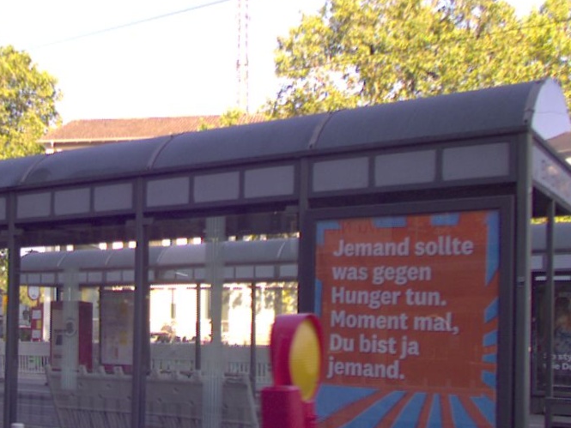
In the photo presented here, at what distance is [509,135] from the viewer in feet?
17.7

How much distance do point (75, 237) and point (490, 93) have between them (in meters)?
4.70

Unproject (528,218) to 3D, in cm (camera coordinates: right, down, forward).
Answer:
(134, 4, 525)

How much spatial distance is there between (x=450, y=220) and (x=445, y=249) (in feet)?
0.56

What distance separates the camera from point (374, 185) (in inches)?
227

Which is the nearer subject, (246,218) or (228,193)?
(228,193)

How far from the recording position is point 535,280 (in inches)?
204

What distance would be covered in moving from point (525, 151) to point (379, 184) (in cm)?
87

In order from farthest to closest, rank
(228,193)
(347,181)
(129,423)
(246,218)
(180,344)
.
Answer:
(180,344)
(246,218)
(129,423)
(228,193)
(347,181)

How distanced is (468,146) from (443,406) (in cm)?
152

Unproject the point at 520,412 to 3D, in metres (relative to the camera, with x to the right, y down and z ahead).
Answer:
(1.30, 1.10, 5.08)

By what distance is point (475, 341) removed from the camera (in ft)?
17.5

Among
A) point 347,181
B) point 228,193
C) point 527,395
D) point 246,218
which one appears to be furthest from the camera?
point 246,218

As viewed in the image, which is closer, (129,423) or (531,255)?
(531,255)

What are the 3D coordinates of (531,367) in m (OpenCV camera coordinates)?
(1.38, 0.86, 5.19)

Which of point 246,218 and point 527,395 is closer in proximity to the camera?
point 527,395

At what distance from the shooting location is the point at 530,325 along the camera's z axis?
5.21m

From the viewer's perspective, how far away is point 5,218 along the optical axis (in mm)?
7203

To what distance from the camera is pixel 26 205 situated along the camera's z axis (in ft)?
23.2

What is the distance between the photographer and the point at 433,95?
20.2ft

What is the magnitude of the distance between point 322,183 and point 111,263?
39.7 feet

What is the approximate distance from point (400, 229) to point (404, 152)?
465 millimetres

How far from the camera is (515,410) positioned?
202 inches
